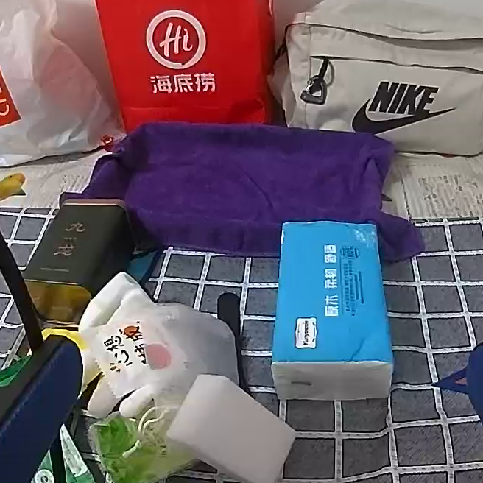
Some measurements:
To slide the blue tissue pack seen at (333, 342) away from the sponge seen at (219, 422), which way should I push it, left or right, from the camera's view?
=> right
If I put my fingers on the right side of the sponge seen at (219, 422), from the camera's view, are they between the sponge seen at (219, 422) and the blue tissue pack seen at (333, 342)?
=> yes
